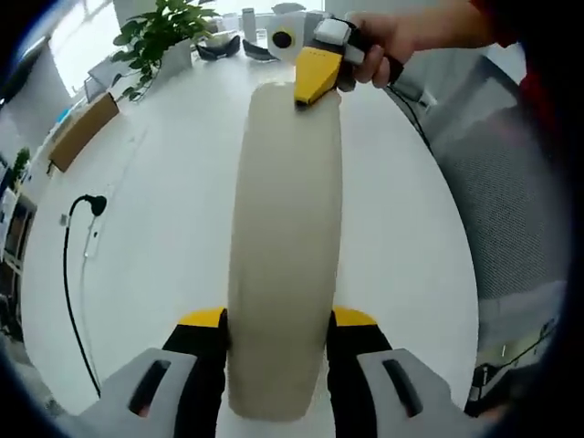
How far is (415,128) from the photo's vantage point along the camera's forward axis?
1.023 feet

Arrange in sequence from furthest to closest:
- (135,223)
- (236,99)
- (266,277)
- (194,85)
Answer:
(194,85) → (236,99) → (135,223) → (266,277)

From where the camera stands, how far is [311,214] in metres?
0.091

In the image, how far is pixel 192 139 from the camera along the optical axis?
28.3 centimetres

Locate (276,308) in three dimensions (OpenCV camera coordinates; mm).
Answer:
(-4, 42, 84)

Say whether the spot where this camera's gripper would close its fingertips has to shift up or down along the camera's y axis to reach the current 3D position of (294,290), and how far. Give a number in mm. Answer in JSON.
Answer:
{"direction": "up", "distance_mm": 18}

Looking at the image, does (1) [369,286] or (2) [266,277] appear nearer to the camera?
(2) [266,277]

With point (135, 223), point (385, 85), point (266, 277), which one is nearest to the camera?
point (266, 277)

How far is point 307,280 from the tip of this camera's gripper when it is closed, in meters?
0.046

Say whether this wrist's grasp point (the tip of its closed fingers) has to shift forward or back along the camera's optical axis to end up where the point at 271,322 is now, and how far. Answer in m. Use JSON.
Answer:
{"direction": "back", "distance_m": 0.041}

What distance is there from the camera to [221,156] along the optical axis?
25.9 cm

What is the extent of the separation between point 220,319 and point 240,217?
5.6cm

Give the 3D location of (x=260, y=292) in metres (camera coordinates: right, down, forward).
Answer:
(-0.012, 0.034, 0.086)

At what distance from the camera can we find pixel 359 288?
0.178m

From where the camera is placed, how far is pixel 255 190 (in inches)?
3.73

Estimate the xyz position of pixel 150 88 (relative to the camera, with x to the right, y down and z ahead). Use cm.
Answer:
(-49.9, -48.5, 45.4)

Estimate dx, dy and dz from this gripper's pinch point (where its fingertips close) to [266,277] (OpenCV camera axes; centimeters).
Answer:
(-0.6, -2.3, -3.7)

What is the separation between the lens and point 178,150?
0.890ft

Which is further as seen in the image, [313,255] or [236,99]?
[236,99]

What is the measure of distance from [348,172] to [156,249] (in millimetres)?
266

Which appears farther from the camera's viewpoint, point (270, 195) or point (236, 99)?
point (236, 99)

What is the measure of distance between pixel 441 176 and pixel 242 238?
1.134 feet

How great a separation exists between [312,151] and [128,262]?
255mm

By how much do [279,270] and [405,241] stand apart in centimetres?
18.7

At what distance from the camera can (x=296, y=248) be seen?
0.293 feet

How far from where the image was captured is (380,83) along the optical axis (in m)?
0.153

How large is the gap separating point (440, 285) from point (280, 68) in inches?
24.07
